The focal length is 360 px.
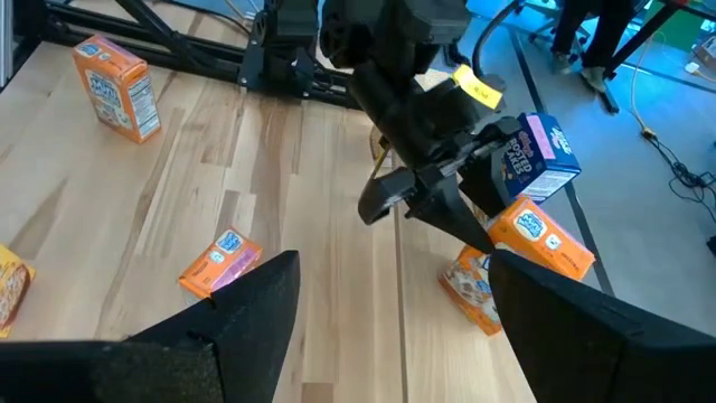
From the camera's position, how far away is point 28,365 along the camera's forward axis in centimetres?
3.5

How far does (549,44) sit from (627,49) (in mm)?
567

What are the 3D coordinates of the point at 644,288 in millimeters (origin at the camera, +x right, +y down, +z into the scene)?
(1470, 453, 1891)

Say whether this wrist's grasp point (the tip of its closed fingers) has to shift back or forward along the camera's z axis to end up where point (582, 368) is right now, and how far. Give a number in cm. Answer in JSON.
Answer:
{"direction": "back", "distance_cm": 4.2}

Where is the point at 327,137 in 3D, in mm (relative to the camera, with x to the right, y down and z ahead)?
(-68, -114, 635)

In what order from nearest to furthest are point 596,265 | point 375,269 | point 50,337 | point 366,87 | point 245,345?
point 245,345, point 366,87, point 50,337, point 375,269, point 596,265

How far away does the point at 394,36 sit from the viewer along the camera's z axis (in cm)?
29.7

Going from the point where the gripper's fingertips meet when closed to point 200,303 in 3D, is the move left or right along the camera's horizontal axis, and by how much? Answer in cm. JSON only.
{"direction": "left", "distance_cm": 4.3}

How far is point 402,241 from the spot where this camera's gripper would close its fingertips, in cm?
46.3

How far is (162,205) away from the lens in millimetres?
483

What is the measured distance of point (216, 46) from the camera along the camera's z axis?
2.101ft

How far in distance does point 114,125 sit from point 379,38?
1.371 feet

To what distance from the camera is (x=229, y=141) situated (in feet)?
1.868

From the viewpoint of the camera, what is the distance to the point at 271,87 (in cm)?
63.1

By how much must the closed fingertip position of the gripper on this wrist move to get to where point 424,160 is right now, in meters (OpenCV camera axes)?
(0.041, -0.055, 0.207)

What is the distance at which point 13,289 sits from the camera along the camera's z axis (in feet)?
1.203

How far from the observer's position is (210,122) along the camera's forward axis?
577mm

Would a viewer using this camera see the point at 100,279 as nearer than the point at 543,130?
No

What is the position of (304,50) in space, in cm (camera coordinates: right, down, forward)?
(-10.9, -26.9, 64.1)

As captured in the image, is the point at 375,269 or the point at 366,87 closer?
the point at 366,87

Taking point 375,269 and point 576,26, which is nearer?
point 375,269

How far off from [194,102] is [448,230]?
0.480 metres

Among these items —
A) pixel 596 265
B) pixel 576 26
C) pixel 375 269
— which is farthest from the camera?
pixel 576 26

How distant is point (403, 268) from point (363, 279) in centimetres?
6.8

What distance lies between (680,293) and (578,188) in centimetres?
75.3

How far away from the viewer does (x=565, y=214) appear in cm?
201.7

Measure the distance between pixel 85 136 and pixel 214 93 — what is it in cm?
19.6
